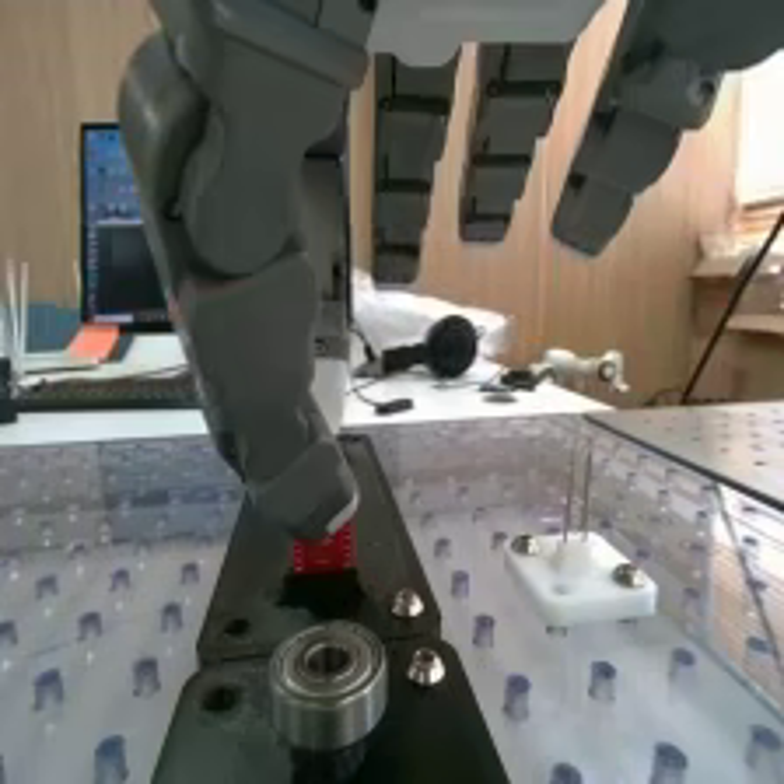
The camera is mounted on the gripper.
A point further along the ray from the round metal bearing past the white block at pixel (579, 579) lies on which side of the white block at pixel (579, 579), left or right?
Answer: right
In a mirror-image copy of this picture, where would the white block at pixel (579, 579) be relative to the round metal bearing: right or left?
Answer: left
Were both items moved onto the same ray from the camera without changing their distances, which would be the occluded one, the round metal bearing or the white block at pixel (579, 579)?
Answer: the white block
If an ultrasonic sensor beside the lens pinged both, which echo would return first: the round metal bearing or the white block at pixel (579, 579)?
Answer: the round metal bearing
